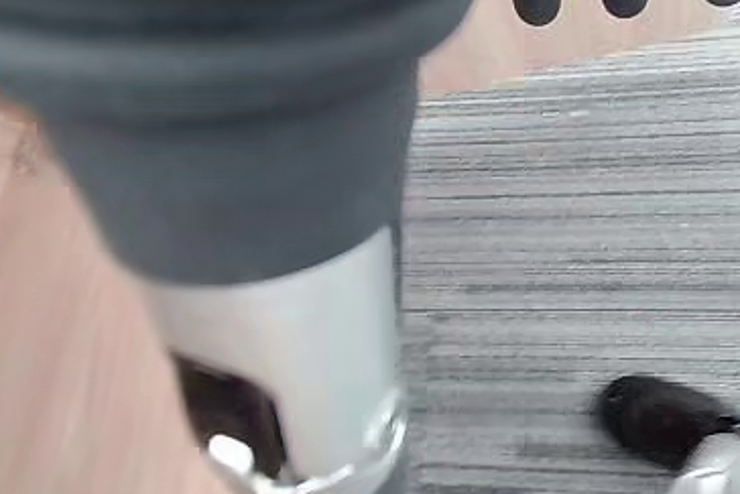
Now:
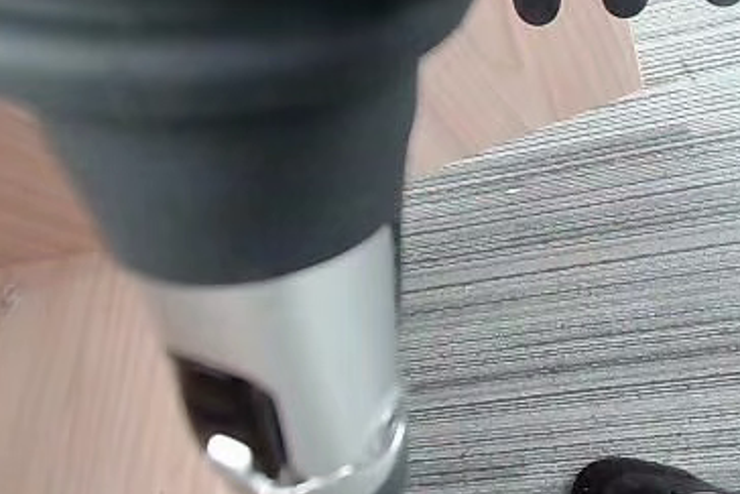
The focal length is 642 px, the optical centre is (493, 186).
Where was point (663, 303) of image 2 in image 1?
[723, 238]
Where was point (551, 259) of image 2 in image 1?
[612, 183]
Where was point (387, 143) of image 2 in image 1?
on the gripper
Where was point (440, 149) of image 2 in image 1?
[514, 59]
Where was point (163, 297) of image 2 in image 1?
on the gripper
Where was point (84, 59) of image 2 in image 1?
on the gripper
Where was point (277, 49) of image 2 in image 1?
on the gripper
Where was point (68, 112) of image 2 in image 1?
on the gripper
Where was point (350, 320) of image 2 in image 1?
on the gripper
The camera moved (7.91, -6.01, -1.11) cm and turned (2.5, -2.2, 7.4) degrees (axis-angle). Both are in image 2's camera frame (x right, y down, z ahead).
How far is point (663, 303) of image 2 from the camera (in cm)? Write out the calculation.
Same point in image 1: (723, 238)
Lens distortion: small
Without the rotation = (723, 238) rotated by (-2.5, 2.2, -7.4) degrees = (759, 235)
Disparity in x = 759 - 663 = 96 px
Pixels from centre = 759 - 493 = 266 px
Depth = (focal length * move right - pixels from centre * move ahead) / disparity = (642 * 7.91 - 266 * (-1.11)) / 96 = (5078.22 - (-295.26)) / 96 = 5373.48 / 96 = 56.0 cm
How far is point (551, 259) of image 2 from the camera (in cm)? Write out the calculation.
Same point in image 1: (612, 183)
Lens distortion: small
Without the rotation = (612, 183) rotated by (-2.5, 2.2, -7.4) degrees = (638, 194)
Disparity in x = 638 - 551 = 87 px
Pixels from centre = 638 - 493 = 145 px
Depth = (focal length * move right - pixels from centre * move ahead) / disparity = (642 * 7.91 - 145 * (-1.11)) / 87 = (5078.22 - (-160.95)) / 87 = 5239.17 / 87 = 60.2 cm
